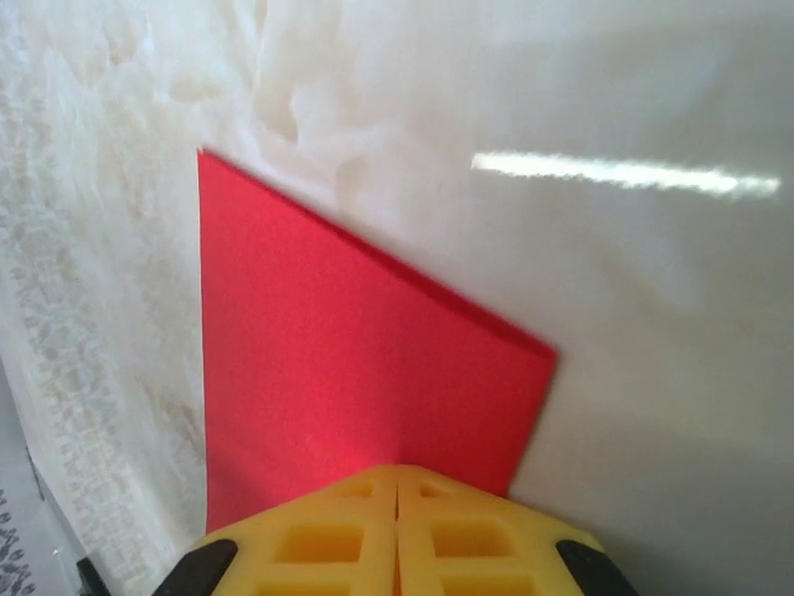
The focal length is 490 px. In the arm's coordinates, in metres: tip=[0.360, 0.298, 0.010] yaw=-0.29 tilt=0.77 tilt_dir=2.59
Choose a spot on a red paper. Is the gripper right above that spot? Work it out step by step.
Red paper: at (349, 365)
Where the gripper would land: (401, 487)
Gap right in the image ~ -0.012 m
Gap up in the image ~ 0.023 m
Image right, in the arm's axes = (cos(yaw), sin(yaw)) = (cos(-0.29), sin(-0.29)) = (0.958, -0.286)
Image up, in the arm's axes = (-sin(yaw), cos(yaw)) = (0.286, 0.958)
Move = gap right * image right + gap up * image up = -0.012 * (0.958, -0.286) + 0.023 * (0.286, 0.958) = (-0.005, 0.025) m
Goal = tip + move = (0.360, 0.298) + (-0.005, 0.025) = (0.355, 0.323) m
Distance to move = sqrt((-0.005)**2 + 0.025**2) = 0.025 m
Lined up (within 0.02 m)? 0.025 >= 0.02, so no
